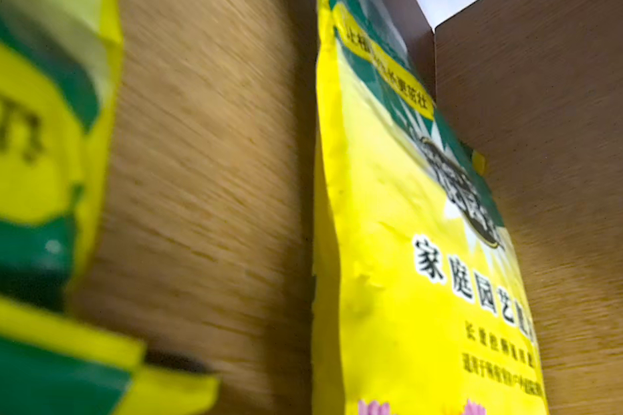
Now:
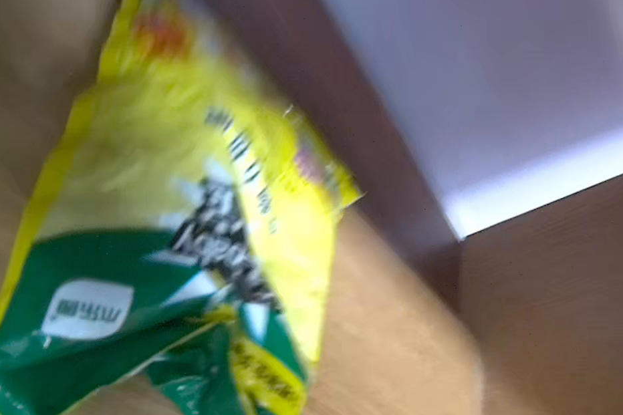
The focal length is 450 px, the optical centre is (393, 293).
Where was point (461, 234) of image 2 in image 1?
[432, 23]
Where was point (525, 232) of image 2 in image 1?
[532, 1]
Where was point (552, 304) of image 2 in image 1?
[586, 102]
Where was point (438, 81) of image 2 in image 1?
out of view
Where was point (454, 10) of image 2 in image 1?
out of view
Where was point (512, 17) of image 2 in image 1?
out of view
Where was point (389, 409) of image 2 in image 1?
hidden
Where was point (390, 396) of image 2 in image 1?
hidden
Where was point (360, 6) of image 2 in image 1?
out of view
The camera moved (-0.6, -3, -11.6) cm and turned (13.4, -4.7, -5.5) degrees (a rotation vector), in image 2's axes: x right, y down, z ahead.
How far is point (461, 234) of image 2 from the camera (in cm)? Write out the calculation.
Same point in image 1: (432, 23)
Lens distortion: small, but non-square pixels can throw off triangulation
Estimated depth ≈ 41.5 cm
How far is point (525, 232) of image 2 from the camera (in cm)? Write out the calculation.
Same point in image 1: (532, 1)
Lens distortion: small, but non-square pixels can throw off triangulation
Estimated depth ≈ 36.4 cm
